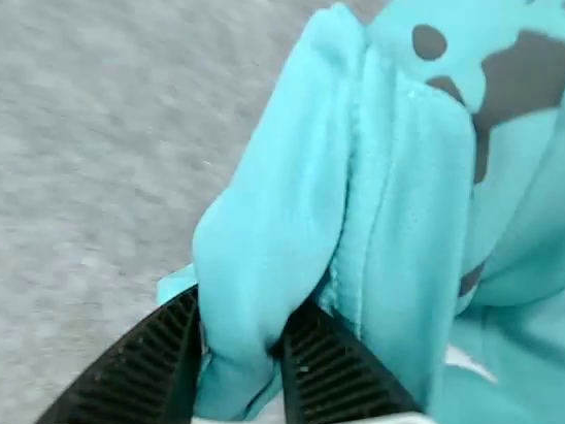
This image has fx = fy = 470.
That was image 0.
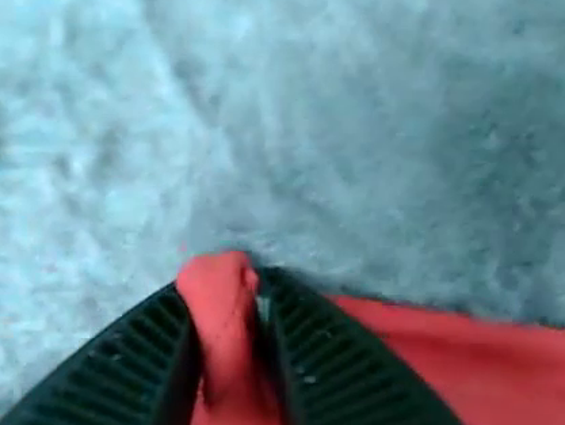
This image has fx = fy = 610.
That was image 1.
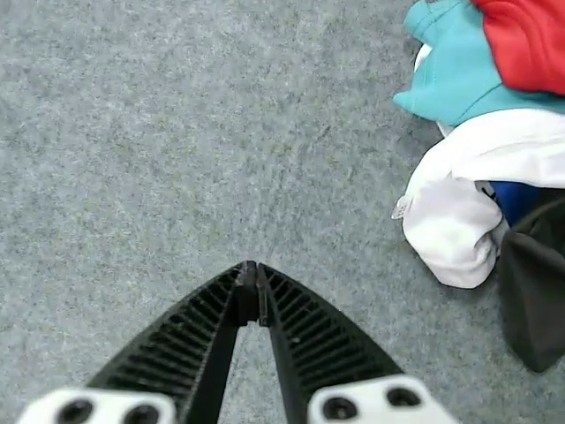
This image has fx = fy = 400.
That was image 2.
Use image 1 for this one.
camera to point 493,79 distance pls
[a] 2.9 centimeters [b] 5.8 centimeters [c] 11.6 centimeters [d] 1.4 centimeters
c
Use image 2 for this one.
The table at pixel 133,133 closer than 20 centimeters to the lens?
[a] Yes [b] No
b
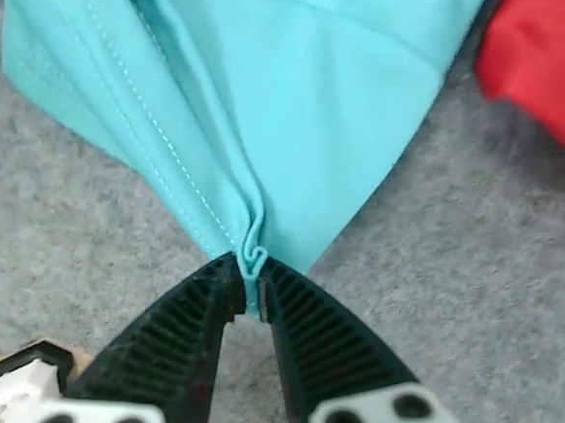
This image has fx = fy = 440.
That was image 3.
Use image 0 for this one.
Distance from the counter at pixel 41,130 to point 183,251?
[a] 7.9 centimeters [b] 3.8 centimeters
a
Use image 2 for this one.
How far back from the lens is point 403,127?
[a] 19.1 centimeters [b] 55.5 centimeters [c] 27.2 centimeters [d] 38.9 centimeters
c
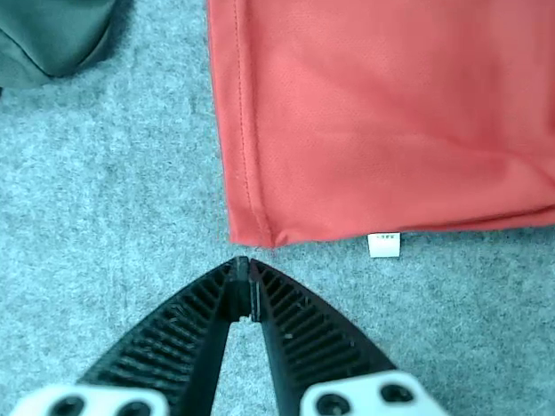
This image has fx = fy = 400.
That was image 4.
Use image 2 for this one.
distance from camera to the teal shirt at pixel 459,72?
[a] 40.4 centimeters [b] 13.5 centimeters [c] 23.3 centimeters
c
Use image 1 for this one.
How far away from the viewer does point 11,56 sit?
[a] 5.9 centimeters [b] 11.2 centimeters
b
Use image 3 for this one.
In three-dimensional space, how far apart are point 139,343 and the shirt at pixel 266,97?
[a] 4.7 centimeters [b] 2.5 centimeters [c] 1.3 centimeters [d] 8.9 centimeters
d
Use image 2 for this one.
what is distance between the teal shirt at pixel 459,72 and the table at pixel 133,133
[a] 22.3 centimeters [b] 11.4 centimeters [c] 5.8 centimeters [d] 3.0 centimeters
a
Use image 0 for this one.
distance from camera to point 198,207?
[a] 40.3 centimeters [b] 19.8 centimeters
b
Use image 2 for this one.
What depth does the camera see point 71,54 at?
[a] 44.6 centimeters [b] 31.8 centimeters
b
